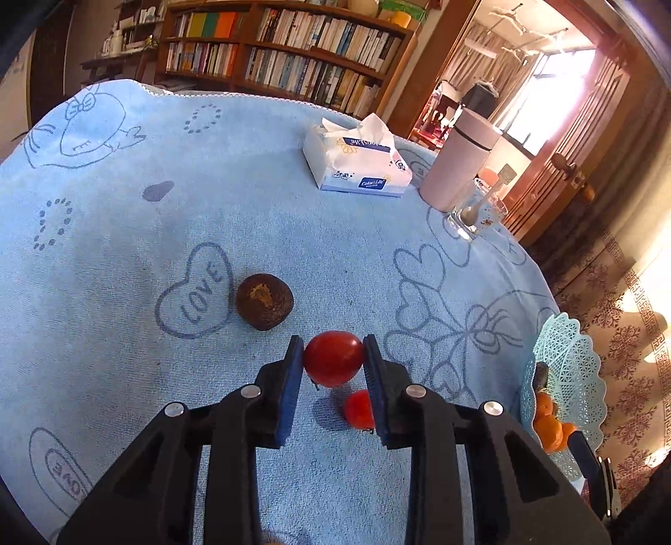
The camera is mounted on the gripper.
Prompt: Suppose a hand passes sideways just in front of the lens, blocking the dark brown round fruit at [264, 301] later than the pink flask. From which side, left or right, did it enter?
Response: right

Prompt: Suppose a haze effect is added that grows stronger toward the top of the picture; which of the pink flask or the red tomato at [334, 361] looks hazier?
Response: the pink flask

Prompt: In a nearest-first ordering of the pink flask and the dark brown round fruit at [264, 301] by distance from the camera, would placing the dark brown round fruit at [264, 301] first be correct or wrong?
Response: correct

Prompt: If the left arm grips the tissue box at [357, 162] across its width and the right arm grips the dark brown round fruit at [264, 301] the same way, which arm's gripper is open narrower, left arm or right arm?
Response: right arm

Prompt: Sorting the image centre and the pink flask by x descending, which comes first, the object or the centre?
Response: the object

